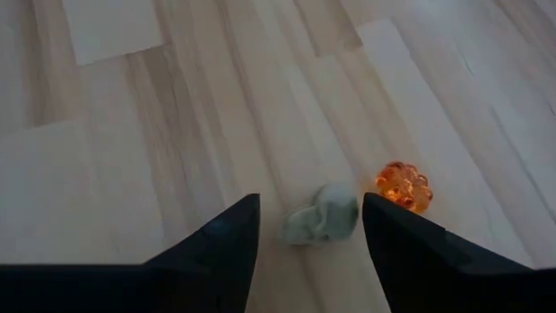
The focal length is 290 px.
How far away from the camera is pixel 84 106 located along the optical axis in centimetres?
13.3

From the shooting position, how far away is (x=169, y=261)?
0.061 m

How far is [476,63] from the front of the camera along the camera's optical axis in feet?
0.511

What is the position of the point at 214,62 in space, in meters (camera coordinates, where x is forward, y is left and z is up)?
(0.144, 0.031, 0.046)

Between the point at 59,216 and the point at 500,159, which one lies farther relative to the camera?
the point at 500,159

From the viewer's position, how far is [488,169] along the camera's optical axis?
0.137 metres

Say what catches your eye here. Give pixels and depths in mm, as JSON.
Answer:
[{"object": "orange trinket", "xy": [405, 186], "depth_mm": 120}, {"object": "pale cream trinket", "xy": [320, 216], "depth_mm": 117}]

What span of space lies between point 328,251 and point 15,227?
4.92 inches

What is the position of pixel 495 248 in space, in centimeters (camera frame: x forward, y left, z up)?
(12.6, -9.5, -4.0)

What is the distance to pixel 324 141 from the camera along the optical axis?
0.446 feet

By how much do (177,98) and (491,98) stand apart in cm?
15.8

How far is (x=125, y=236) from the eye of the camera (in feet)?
0.385

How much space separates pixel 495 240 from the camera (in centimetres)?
12.7

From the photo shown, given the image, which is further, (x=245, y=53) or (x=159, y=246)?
(x=245, y=53)

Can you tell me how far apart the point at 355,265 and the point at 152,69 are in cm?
12.8

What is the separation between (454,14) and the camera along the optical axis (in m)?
0.165
